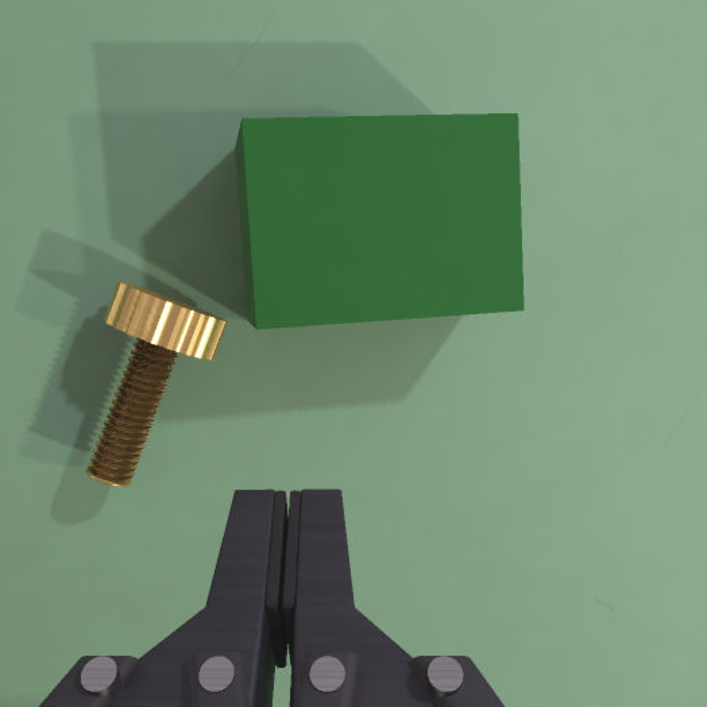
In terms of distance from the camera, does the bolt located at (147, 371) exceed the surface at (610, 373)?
Nope

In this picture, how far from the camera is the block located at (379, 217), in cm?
17.1

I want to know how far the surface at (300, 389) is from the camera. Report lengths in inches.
8.2

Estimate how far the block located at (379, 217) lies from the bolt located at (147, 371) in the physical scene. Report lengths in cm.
6.9

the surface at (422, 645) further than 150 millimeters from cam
Yep

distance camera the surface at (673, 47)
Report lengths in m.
0.221

